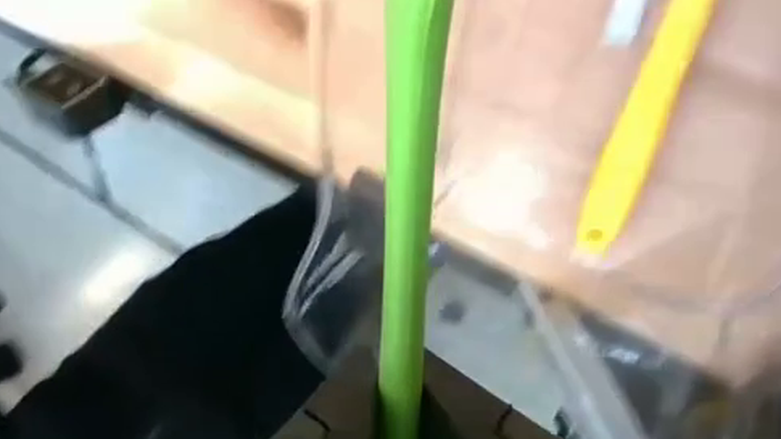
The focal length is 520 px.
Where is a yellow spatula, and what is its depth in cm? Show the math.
Position in the image: (627, 158)
Endpoints: (625, 107), (665, 123)
Apparent size = sqrt((665 - 625)^2 + (123 - 107)^2) = 43 px
Physical size: about 1.5 cm
Distance = focal length * physical size / apparent size = 520 * 1.5 / 43 = 18.1 cm
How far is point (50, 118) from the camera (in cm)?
34.1
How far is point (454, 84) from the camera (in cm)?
22.2
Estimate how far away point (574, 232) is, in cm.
23.4
